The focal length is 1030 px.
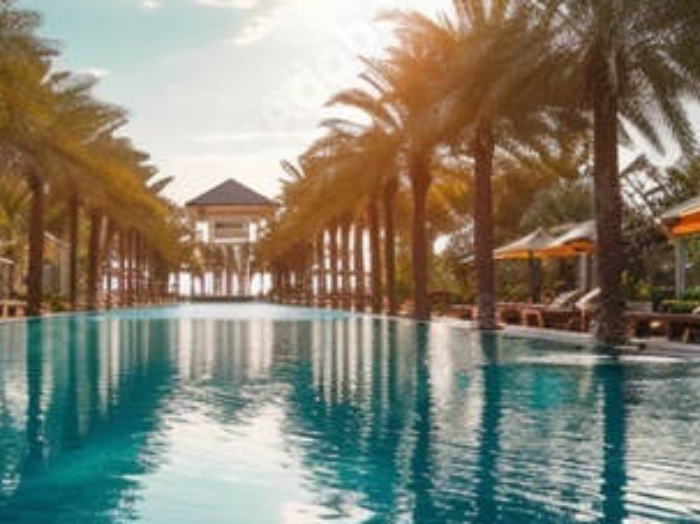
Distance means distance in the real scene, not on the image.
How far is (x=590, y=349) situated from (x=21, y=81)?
1334cm

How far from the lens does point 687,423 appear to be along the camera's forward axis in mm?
9328

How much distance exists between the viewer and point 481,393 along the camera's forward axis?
1172cm

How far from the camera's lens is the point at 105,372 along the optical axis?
1410 centimetres

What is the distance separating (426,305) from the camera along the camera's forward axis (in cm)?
3064

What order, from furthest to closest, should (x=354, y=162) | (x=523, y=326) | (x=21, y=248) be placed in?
(x=21, y=248)
(x=354, y=162)
(x=523, y=326)

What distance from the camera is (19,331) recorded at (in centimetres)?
2479

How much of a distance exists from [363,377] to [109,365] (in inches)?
160

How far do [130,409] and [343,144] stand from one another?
24.6 metres

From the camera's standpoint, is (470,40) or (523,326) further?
(523,326)

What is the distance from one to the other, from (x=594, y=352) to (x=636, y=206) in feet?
74.8

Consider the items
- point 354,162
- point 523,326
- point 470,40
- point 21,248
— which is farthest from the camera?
point 21,248

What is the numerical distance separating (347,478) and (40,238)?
27.8 m

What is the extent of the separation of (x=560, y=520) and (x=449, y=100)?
17407 millimetres

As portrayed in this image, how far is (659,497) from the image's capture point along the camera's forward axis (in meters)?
6.29

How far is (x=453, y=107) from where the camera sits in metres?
22.2

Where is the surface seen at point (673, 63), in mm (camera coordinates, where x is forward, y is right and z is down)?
(20777, 6108, -3846)

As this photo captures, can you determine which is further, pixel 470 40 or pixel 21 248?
pixel 21 248

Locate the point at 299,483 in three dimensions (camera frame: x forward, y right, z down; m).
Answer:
(6.61, -0.35, 1.41)

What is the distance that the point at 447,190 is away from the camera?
38118 mm

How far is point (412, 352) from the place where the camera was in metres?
18.5

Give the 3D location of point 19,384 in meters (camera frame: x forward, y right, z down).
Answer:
(12.22, -4.05, 1.49)
